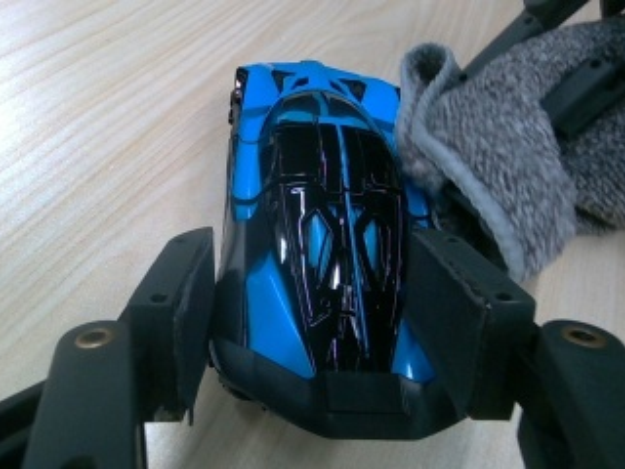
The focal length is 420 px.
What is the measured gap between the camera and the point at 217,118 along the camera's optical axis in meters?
0.178

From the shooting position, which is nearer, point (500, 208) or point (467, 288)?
point (467, 288)

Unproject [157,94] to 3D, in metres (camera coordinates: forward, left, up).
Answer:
(0.179, 0.068, 0.061)

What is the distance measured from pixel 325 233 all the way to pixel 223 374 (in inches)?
1.45

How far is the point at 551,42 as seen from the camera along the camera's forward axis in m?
0.145

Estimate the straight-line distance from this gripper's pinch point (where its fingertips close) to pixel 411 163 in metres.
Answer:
0.038

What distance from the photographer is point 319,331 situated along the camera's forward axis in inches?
3.26

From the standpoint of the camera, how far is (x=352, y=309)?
0.087 m

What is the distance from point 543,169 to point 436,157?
29 millimetres

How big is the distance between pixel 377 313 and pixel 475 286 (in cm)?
2.2

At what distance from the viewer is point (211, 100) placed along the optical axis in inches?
7.23

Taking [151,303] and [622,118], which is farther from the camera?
[622,118]

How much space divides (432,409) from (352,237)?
3.8 centimetres

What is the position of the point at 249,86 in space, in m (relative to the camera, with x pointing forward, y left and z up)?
(0.140, 0.021, 0.050)

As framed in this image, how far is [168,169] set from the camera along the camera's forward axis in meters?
0.156

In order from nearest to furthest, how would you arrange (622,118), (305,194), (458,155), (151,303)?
(151,303), (305,194), (458,155), (622,118)

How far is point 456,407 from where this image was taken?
74mm

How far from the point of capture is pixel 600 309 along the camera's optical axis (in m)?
0.161

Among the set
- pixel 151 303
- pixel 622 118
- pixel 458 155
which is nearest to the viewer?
pixel 151 303

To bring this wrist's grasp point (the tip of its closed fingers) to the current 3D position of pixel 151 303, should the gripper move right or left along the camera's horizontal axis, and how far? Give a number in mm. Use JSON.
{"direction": "left", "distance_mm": 25}

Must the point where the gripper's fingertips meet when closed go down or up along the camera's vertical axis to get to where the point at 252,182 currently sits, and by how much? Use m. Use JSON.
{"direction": "up", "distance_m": 0.019}

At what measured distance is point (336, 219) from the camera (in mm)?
97

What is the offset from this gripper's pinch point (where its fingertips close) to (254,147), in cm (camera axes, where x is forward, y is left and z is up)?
(0.4, 1.5, 3.1)

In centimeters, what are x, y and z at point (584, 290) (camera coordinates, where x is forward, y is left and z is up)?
(16.5, -9.9, -2.0)

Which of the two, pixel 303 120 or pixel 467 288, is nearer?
pixel 467 288

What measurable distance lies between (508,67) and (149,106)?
5.34 inches

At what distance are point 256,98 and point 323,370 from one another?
0.093 m
